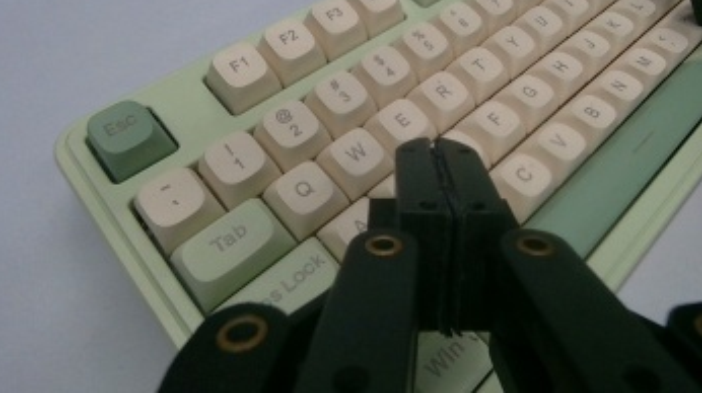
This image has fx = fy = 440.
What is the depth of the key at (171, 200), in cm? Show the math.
Real size ≈ 1.8 cm
Opposite edges: (155, 179), (195, 232)
Apparent size = √((195 - 155)² + (232 - 179)²) = 66 px
Distance = focal length · real size / apparent size = 440 · 1.8 / 66 = 12.0 cm
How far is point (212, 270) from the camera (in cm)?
10.8
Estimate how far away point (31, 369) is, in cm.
12.0
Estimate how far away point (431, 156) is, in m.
0.090
